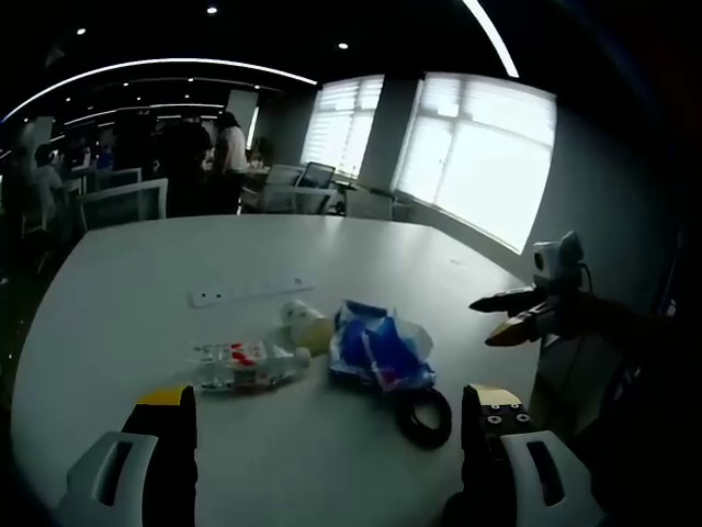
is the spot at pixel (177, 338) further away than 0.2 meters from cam Yep
